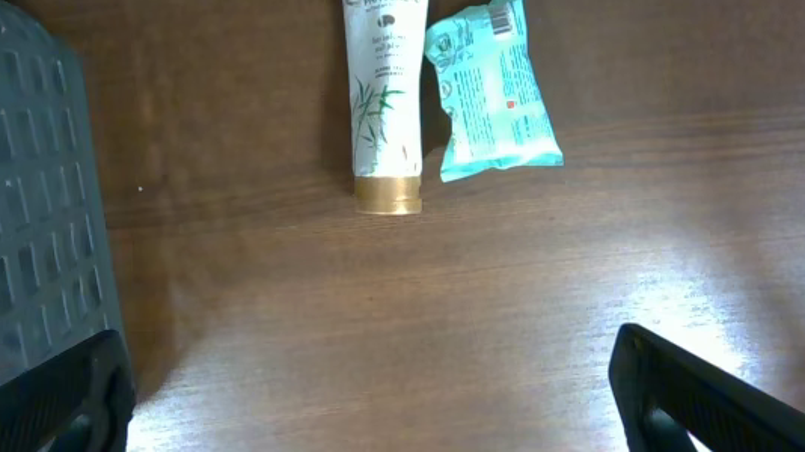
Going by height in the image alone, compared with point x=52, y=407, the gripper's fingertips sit higher.
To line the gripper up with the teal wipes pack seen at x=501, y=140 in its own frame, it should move 8.7 cm right and 5.1 cm down.
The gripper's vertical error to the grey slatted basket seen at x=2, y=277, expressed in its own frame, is 7.8 cm down.
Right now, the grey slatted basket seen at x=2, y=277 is 23.8 cm from the gripper tips.
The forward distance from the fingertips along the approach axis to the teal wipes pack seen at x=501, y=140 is 24.4 cm.
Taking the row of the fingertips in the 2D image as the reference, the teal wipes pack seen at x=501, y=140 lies above it.
